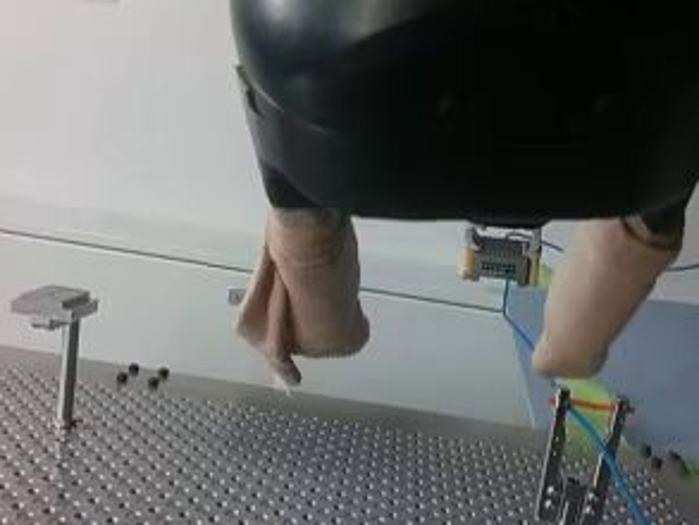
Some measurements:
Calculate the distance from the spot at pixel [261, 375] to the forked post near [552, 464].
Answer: 0.91 m
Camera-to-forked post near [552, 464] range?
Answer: 0.33 m
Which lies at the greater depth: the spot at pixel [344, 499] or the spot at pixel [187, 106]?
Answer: the spot at pixel [187, 106]
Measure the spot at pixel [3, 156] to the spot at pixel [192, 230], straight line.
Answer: 0.36 m
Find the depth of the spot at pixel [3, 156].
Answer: 1.38 m
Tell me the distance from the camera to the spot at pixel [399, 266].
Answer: 1.30 m
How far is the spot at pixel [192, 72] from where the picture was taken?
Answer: 1.34 m
